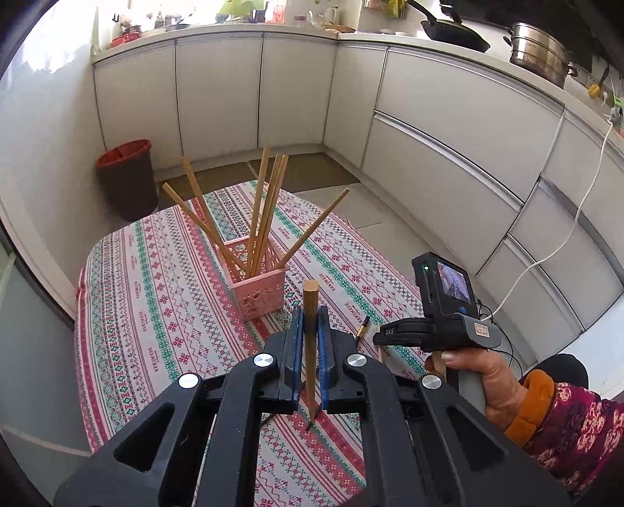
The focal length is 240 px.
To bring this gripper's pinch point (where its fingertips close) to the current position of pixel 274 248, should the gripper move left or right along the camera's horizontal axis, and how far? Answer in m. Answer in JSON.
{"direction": "left", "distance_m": 0.049}

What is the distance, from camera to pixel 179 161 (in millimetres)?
1019

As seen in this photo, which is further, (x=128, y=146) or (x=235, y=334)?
(x=128, y=146)

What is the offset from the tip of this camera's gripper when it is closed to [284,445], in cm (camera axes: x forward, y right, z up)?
(9.3, -3.4, -19.7)

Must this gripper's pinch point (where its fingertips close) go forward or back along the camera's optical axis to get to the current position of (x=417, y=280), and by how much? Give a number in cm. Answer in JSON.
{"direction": "forward", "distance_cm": 11.2}

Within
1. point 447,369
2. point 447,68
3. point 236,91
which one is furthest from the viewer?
point 236,91

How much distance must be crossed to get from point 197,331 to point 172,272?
5.26 inches

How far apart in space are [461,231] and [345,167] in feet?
2.531

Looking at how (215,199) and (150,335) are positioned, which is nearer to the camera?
(150,335)

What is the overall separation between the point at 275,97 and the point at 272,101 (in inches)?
0.95

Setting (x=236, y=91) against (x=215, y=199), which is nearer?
(x=215, y=199)

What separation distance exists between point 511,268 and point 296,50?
1.290 metres

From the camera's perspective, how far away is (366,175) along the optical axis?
3.650 feet

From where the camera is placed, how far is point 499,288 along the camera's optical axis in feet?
2.011

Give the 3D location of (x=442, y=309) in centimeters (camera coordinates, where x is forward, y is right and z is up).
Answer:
(19.4, 12.0, -5.0)

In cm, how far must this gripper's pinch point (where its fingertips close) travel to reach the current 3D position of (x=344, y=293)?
27.5

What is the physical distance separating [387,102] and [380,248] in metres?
0.611

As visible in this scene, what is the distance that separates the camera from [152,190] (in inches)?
33.77

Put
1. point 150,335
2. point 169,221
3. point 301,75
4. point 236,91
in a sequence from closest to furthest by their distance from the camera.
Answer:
point 150,335
point 169,221
point 236,91
point 301,75

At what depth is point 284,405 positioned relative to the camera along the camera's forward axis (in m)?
0.065

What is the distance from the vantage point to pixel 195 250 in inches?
16.71

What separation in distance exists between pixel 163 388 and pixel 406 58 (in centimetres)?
114.9

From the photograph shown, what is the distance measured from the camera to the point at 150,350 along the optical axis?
0.911 feet

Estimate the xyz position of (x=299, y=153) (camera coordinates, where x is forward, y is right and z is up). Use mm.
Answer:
(1357, -74, 611)

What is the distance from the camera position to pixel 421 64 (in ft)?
1.946

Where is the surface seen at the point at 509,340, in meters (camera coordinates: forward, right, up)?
(0.604, 0.710, -0.307)

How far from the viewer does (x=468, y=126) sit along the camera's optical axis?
1.822 feet
